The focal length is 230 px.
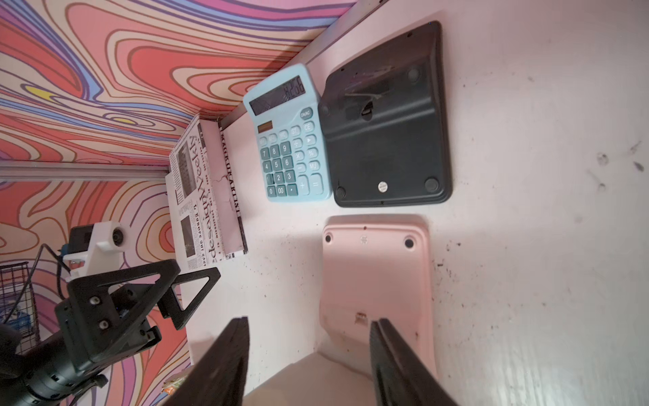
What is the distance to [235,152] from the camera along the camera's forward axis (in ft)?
1.382

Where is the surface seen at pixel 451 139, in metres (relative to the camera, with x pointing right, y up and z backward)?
(0.121, 0.052, -0.199)

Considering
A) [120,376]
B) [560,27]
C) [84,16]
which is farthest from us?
[120,376]

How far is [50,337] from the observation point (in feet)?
0.741

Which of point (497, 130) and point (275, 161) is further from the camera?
point (275, 161)

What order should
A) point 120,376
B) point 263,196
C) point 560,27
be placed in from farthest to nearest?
point 120,376
point 263,196
point 560,27

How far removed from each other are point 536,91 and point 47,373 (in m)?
0.465

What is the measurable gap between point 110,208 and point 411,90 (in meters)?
0.763

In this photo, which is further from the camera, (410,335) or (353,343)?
(353,343)

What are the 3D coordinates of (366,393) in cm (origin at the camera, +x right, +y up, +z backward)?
(5.4, -17.9, -22.8)

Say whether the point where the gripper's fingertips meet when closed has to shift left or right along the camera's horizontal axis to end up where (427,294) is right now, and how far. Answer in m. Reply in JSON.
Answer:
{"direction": "right", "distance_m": 0.102}

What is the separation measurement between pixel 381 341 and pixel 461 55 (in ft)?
0.712

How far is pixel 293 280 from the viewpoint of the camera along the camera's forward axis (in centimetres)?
34.4

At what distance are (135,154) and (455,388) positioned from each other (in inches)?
29.26

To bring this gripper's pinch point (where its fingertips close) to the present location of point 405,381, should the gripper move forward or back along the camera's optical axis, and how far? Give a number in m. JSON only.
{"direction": "back", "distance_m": 0.031}

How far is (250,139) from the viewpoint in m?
0.389

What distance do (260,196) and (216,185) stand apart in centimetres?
9.0

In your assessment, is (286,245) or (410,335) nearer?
(410,335)

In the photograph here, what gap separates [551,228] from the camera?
16.1cm

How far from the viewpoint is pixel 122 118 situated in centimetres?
41.8

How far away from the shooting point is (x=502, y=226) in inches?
7.05

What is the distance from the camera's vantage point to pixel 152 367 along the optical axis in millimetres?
622

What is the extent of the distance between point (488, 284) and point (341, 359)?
0.196m

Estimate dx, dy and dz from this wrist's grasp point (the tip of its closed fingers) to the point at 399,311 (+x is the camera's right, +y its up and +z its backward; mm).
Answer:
(79, -44, -116)

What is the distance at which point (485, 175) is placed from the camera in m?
0.184

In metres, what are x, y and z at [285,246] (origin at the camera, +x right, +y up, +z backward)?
(-0.044, -0.063, -0.351)

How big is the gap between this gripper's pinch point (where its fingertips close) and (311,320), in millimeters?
253
